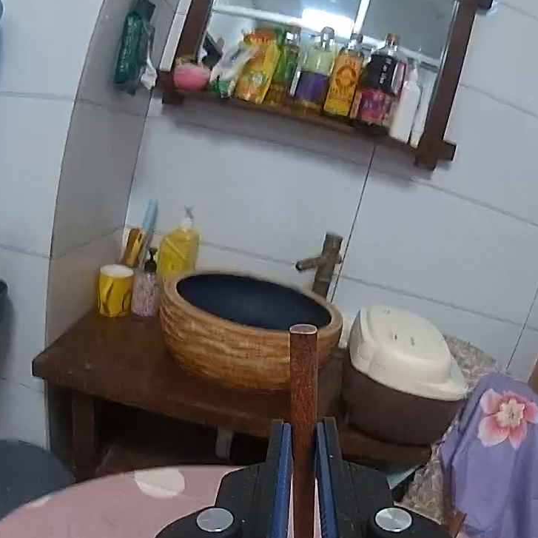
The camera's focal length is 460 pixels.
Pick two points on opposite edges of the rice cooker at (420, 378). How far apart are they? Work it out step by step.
Real span ≈ 23.6 cm
Edge pixels: (344, 367), (468, 386)
Apparent span = √((468 − 344)² + (386 − 367)²) = 125 px
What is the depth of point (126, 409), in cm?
101.3
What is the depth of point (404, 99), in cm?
97.0
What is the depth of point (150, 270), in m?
1.04
